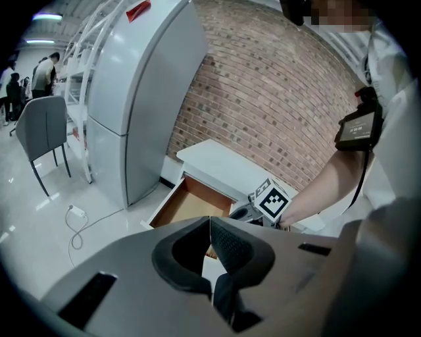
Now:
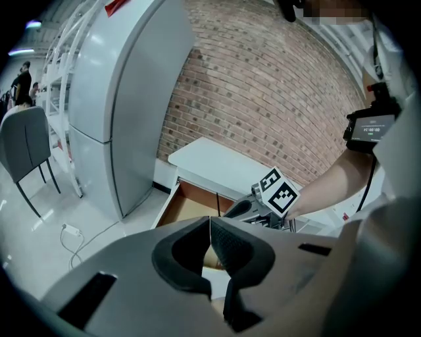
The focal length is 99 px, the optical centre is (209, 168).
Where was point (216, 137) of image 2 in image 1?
[223, 140]
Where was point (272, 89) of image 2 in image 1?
[279, 98]
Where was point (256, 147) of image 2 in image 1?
[260, 152]
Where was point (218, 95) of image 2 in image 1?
[227, 101]
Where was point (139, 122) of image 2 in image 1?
[153, 120]
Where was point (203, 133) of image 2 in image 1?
[211, 136]
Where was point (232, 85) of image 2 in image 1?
[241, 92]
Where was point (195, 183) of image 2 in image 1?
[199, 180]
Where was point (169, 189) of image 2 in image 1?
[173, 185]
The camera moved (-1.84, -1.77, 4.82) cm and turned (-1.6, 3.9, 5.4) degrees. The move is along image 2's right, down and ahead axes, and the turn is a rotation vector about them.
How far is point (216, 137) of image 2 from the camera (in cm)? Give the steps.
Match in image 1: (223, 140)
Lens distortion: small
Corrected for the turn = (223, 140) rotated by (1.6, -3.9, -5.4) degrees = (213, 136)
Shift in x = 213 - 216 = -3 px, too small to triangulate
Depth by eye ≈ 84.0 cm
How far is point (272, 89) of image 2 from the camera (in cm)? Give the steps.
Match in image 1: (279, 98)
Lens distortion: too large to triangulate
Depth by eye ≈ 61.6 cm
